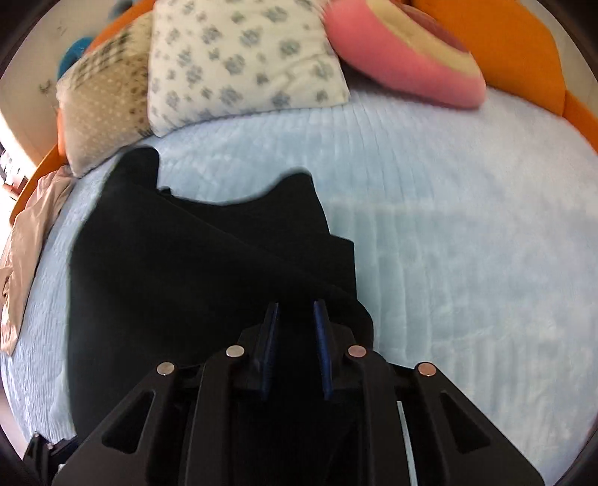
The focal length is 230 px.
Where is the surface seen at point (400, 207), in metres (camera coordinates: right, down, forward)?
(0.088, -0.036, 0.183)

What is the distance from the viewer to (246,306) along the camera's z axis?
11.2 cm

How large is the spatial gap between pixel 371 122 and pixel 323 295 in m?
0.264

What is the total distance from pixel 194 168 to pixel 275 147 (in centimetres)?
11.4

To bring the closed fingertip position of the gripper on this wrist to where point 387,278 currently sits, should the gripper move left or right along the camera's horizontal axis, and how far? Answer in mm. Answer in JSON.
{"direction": "right", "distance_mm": 60}

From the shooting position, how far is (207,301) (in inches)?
4.28

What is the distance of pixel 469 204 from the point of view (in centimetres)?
17.3

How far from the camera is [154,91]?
0.299 m

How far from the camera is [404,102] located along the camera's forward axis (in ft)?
0.989

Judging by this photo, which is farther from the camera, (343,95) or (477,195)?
(343,95)

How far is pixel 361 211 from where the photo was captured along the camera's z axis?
186mm

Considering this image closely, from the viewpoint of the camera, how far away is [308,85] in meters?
0.286

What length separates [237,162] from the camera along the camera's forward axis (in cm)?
26.0

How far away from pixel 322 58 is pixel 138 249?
14.20 inches

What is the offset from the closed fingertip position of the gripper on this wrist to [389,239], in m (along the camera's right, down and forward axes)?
(0.068, -0.044, 0.035)

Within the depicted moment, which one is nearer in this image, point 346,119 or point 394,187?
point 394,187

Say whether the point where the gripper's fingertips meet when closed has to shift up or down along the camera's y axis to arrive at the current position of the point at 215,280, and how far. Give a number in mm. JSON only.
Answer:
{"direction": "up", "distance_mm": 20}

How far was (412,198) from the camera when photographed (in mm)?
187

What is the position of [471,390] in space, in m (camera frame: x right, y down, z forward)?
(0.112, 0.092, 0.095)

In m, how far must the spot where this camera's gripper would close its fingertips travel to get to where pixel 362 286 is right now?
0.047

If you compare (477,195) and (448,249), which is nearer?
(448,249)

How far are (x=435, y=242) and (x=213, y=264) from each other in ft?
0.515

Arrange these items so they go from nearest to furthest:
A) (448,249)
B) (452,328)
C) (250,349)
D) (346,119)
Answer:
1. (250,349)
2. (452,328)
3. (448,249)
4. (346,119)

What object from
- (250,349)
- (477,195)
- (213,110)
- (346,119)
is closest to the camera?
(250,349)

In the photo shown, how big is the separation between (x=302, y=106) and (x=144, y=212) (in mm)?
301

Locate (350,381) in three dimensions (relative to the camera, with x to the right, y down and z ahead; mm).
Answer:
(17, 43, 64)

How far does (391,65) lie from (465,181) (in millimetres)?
225
